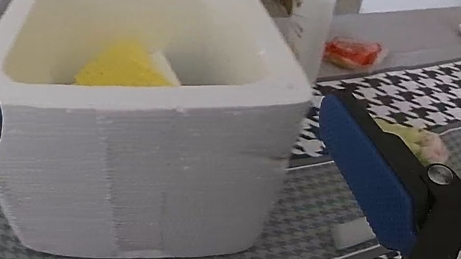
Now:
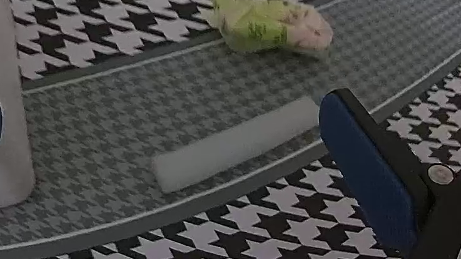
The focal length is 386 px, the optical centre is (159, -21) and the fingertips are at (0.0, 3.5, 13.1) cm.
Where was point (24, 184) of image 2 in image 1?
[254, 237]
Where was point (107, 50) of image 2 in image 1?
[298, 151]
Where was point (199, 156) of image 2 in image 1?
[360, 227]
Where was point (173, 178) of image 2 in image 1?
[345, 240]
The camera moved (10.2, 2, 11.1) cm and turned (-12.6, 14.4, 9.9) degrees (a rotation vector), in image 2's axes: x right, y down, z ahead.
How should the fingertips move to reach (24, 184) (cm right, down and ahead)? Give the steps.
In image 1: (254, 237)
Lens distortion: too large to triangulate
Depth ≈ 16.8 cm
Right of the camera ≈ -6.9 cm
Down from the camera ≈ 10.4 cm
Offset = (right, down, depth) - fingertips = (-6.9, 10.4, 16.8) - (0.0, 3.5, 13.1) = (-6.9, 6.9, 3.7) cm
Is that point where the fingertips would close? no
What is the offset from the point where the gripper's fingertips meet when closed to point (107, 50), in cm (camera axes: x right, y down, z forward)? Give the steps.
In image 1: (298, 151)
Lens distortion: too large to triangulate
Depth ≈ 27.4 cm
Right of the camera = (x - centre x) × depth / focal length = (107 - 159) × 27.4 / 386 = -3.7 cm
Down from the camera = (y - centre y) × depth / focal length = (50 - (-21)) × 27.4 / 386 = 5.0 cm
Offset = (right, down, depth) - fingertips = (-3.7, 5.0, 27.4) - (0.0, 3.5, 13.1) = (-3.7, 1.5, 14.3) cm
Is that point where the fingertips would close? no
